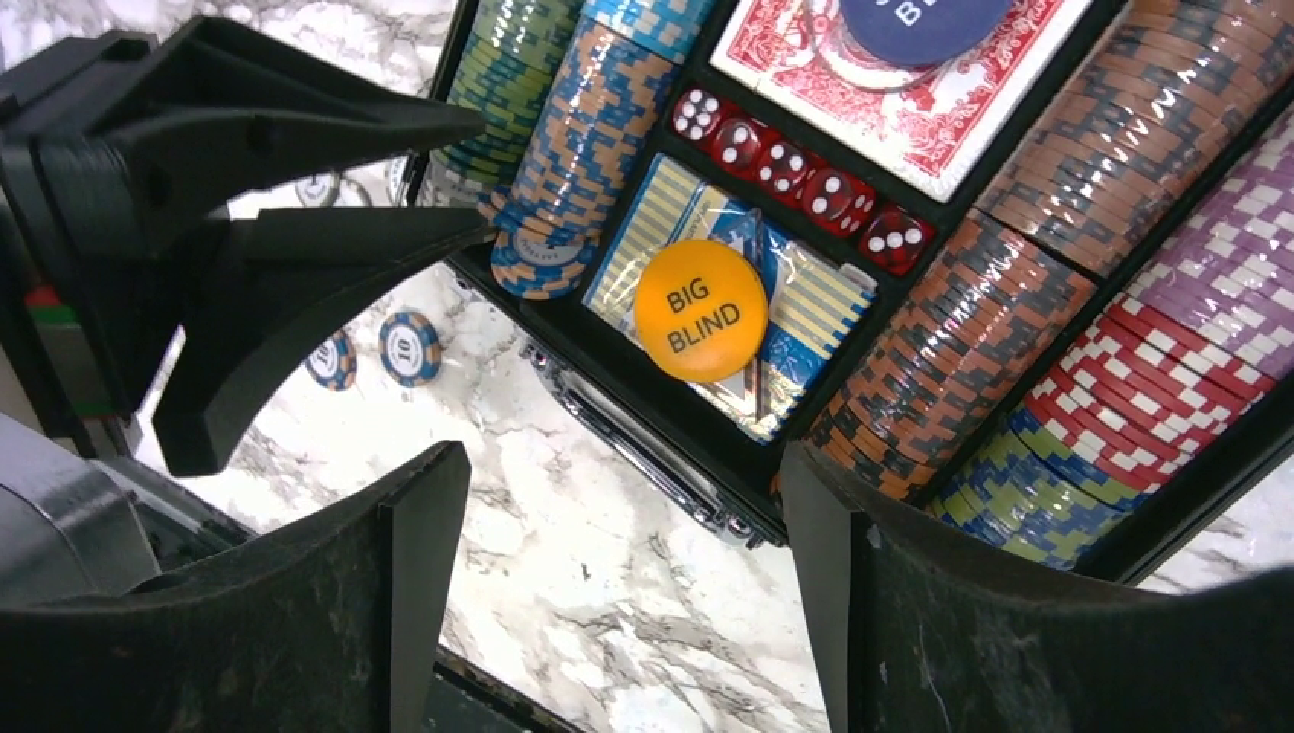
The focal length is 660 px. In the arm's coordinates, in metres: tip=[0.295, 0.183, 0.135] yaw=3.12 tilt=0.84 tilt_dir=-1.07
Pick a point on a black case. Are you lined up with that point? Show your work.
Black case: pixel (563, 327)
Spot straight below the gripper: (767, 385)
Offset right in the picture ~ -0.079 m
Offset up in the picture ~ 0.017 m
Picture right, in the arm's axes = (cos(yaw), sin(yaw)) = (cos(3.12), sin(3.12)) = (-1.000, 0.022)
Picture up, in the arm's axes = (-sin(yaw), cos(yaw)) = (-0.022, -1.000)
Move = offset right * picture right + offset up * picture up = -0.079 * (-1.000, 0.022) + 0.017 * (-0.022, -1.000) = (0.079, -0.019) m
Goal = tip + move = (0.295, 0.183) + (0.079, -0.019) = (0.374, 0.164) m
Length of the move = sqrt(0.079**2 + (-0.019)**2) = 0.081 m
Lined up (within 0.02 m)? 0.081 >= 0.02, so no
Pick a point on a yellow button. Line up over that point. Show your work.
Yellow button: pixel (698, 301)
Spot straight below the gripper: (767, 385)
Offset right in the picture ~ -0.021 m
Offset up in the picture ~ 0.029 m
Picture right, in the arm's axes = (cos(yaw), sin(yaw)) = (cos(3.12), sin(3.12)) = (-1.000, 0.022)
Picture up, in the arm's axes = (-sin(yaw), cos(yaw)) = (-0.022, -1.000)
Move = offset right * picture right + offset up * picture up = -0.021 * (-1.000, 0.022) + 0.029 * (-0.022, -1.000) = (0.020, -0.029) m
Goal = tip + move = (0.295, 0.183) + (0.020, -0.029) = (0.315, 0.154) m
Length of the move = sqrt(0.020**2 + (-0.029)**2) = 0.035 m
Lined up already (within 0.02 m)? 0.035 >= 0.02, so no
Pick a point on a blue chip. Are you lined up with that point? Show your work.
Blue chip: pixel (411, 342)
Spot straight below the gripper: (767, 385)
Offset right in the picture ~ -0.200 m
Offset up in the picture ~ 0.002 m
Picture right, in the arm's axes = (cos(yaw), sin(yaw)) = (cos(3.12), sin(3.12)) = (-1.000, 0.022)
Picture up, in the arm's axes = (-sin(yaw), cos(yaw)) = (-0.022, -1.000)
Move = offset right * picture right + offset up * picture up = -0.200 * (-1.000, 0.022) + 0.002 * (-0.022, -1.000) = (0.200, -0.006) m
Goal = tip + move = (0.295, 0.183) + (0.200, -0.006) = (0.495, 0.177) m
Length of the move = sqrt(0.200**2 + (-0.006)**2) = 0.200 m
Lined up (within 0.02 m)? 0.200 >= 0.02, so no
